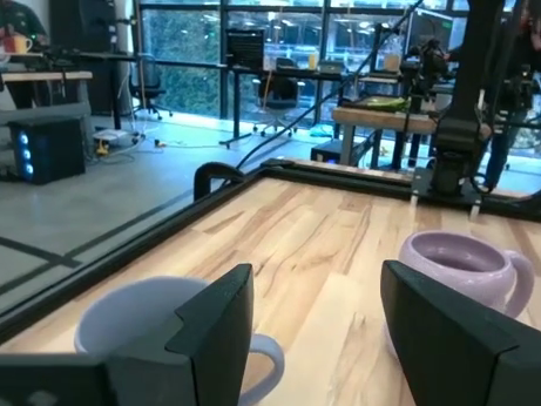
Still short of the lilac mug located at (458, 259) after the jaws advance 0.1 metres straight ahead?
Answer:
yes
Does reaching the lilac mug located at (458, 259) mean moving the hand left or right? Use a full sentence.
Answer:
In this image, the lilac mug located at (458, 259) sits on the gripper's right.
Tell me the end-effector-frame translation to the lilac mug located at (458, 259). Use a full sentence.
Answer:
Measured from the fingertips in the gripper's frame, the lilac mug located at (458, 259) lies 0.140 metres to the right, 0.092 metres down and 0.193 metres forward.
